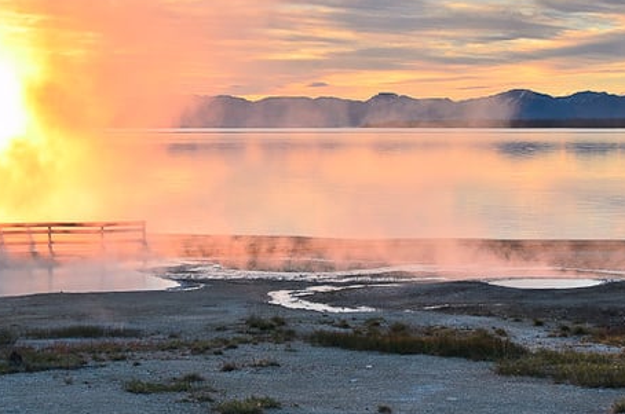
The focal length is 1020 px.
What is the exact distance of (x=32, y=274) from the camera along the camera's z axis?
181 feet

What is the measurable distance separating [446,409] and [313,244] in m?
45.6

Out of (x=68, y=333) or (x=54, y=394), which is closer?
(x=54, y=394)

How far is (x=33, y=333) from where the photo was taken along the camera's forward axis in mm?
30266

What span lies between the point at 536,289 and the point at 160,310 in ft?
52.0

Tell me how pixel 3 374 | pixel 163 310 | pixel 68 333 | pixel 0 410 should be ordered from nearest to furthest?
pixel 0 410 → pixel 3 374 → pixel 68 333 → pixel 163 310

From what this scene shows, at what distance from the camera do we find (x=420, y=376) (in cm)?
2160

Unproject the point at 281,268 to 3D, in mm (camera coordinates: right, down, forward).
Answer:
(-1561, 3151, 52332)

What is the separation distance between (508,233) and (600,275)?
2738 centimetres

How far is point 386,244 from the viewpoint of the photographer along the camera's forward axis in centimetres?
6383

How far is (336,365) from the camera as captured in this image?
2329 cm

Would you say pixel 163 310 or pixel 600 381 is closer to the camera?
pixel 600 381

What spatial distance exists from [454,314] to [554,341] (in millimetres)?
7797

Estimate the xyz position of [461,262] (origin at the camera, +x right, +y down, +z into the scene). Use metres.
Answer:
(8.16, 3.01, 55.53)

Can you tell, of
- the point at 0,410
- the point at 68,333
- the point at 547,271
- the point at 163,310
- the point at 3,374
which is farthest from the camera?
the point at 547,271

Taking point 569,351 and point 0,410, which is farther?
point 569,351

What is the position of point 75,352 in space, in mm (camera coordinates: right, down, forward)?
(-5656, 3474, 24811)

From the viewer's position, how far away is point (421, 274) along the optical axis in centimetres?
4988

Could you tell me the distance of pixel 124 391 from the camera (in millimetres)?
19057

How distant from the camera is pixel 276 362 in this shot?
76.5ft

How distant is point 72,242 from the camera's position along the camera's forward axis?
213 feet

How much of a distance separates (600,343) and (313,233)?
52.1 meters

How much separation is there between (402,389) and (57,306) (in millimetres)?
22379
